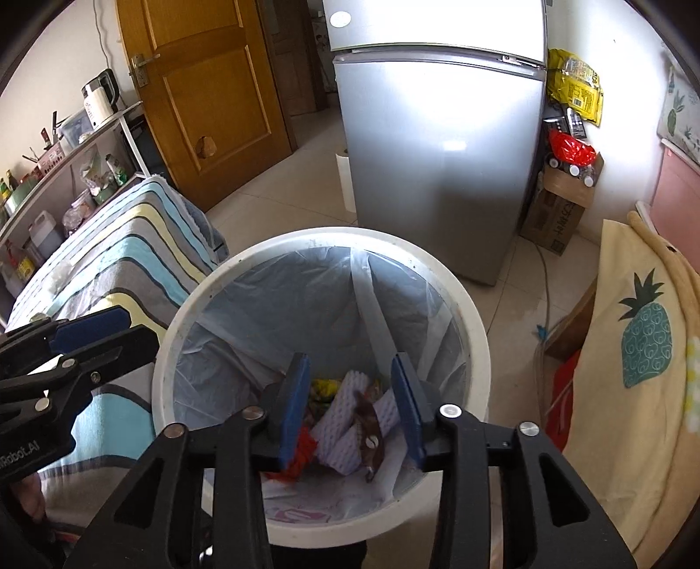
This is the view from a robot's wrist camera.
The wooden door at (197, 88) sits 863 mm from the camera.
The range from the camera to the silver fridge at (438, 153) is 513 mm.
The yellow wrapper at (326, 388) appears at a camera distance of 308 mm.
